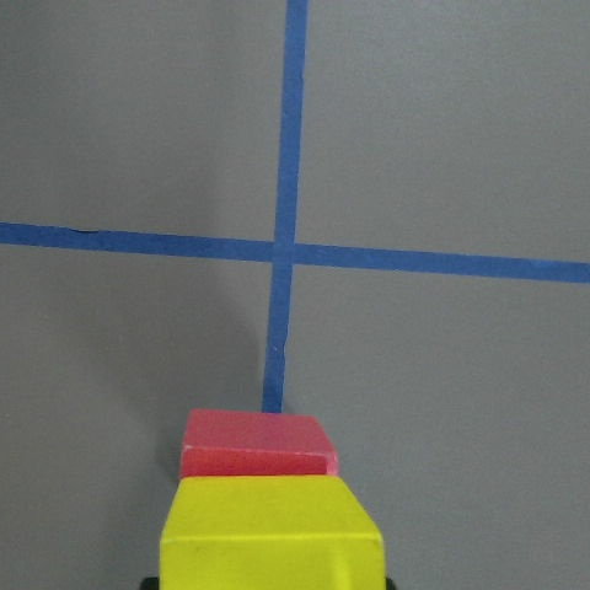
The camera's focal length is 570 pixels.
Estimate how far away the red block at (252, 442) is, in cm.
20.9
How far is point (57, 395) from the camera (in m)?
0.28
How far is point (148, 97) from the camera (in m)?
0.27
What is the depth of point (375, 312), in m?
0.28
